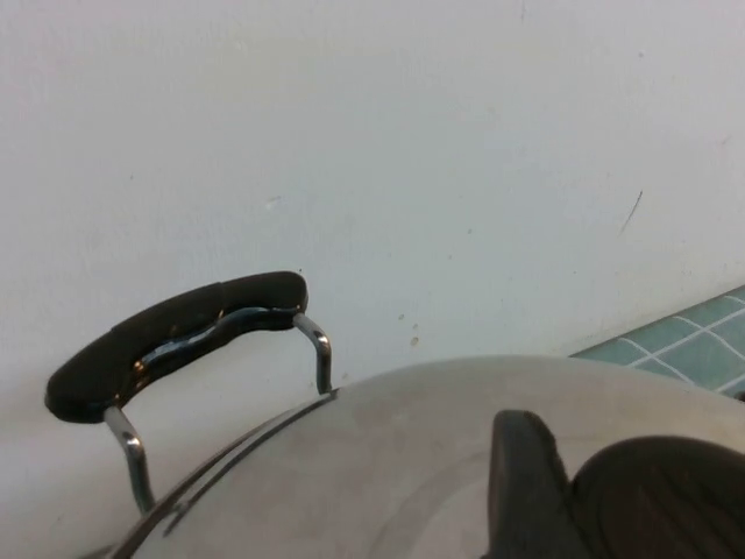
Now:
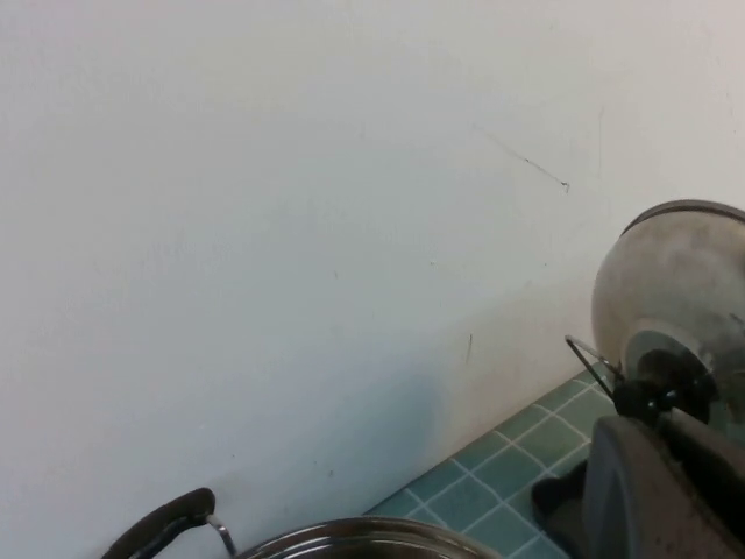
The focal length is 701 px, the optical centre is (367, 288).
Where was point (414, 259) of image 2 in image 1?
[625, 43]
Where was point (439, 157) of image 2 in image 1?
out of view
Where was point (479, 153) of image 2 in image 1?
out of view
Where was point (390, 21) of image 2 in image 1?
out of view
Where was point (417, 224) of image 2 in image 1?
out of view
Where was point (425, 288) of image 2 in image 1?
[620, 99]
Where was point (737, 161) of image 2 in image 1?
out of view
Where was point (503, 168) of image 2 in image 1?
out of view
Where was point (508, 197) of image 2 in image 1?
out of view
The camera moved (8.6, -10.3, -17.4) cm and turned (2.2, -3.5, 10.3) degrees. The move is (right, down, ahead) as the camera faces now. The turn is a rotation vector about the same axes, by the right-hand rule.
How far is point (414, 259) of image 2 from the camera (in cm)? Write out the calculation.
In image 1: (625, 43)
Lens distortion: small
Corrected for the turn = (625, 43) rotated by (-2.2, 3.5, -10.3) degrees = (624, 21)
Disparity in y = 21 - 259 = -238 px
Pixels from centre = 21 - 288 = -267 px
Depth = (focal length × move down - pixels from centre × move ahead) / disparity = (701 × (-10.3) - (-267) × (-17.4)) / (-238) = (-7220.3 - 4645.8) / (-238) = -11866.1 / (-238) = 49.9 cm
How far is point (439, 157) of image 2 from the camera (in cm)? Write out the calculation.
In image 1: out of view, so can't triangulate
Estimated depth ≈ 48.2 cm
